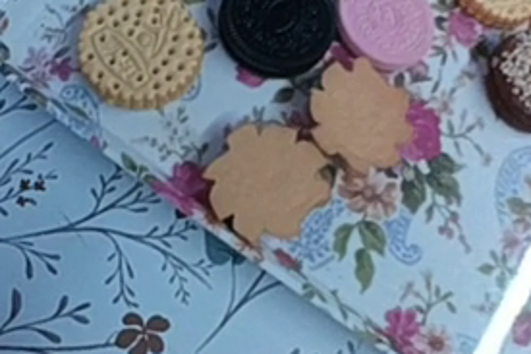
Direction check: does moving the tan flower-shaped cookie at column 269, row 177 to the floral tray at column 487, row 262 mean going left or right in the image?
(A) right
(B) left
(A)
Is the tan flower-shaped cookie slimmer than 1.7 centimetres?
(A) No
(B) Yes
(A)
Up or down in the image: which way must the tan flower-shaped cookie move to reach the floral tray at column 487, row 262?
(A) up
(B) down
(B)
